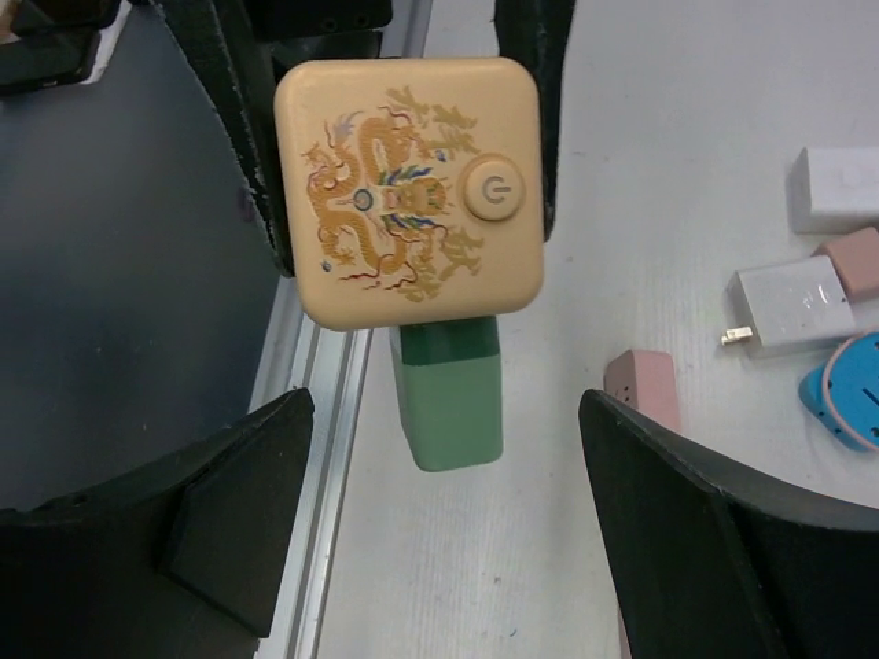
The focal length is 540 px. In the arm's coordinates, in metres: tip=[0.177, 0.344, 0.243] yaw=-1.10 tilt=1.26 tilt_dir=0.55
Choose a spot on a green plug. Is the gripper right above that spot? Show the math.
Green plug: pixel (449, 394)
Where the gripper would land: (445, 402)
Gap right in the image ≈ 0.003 m
Gap up in the image ≈ 0.000 m
Image right, in the arm's axes = (cos(yaw), sin(yaw)) = (cos(-1.10), sin(-1.10)) = (0.454, -0.891)
Image up, in the arm's axes = (-sin(yaw), cos(yaw)) = (0.891, 0.454)
Move = gap right × image right + gap up × image up = 0.003 × (0.454, -0.891) + 0.000 × (0.891, 0.454) = (0.001, -0.003) m
New position = tip + move = (0.177, 0.344) + (0.001, -0.003) = (0.178, 0.341) m
Length of the move = √(0.001² + (-0.003)²) = 0.003 m
Lined up (within 0.02 m)? 0.003 < 0.02, so yes
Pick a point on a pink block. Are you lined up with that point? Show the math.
Pink block: pixel (643, 385)
Where the gripper would land: (445, 402)
Gap right in the image ≈ 0.077 m
Gap up in the image ≈ 0.053 m
Image right, in the arm's axes = (cos(yaw), sin(yaw)) = (cos(-1.10), sin(-1.10)) = (0.454, -0.891)
Image up, in the arm's axes = (-sin(yaw), cos(yaw)) = (0.891, 0.454)
Move = gap right × image right + gap up × image up = 0.077 × (0.454, -0.891) + 0.053 × (0.891, 0.454) = (0.082, -0.045) m
New position = tip + move = (0.177, 0.344) + (0.082, -0.045) = (0.259, 0.299) m
Length of the move = √(0.082² + (-0.045)²) = 0.094 m
Lined up (within 0.02 m)? 0.094 ≥ 0.02, so no
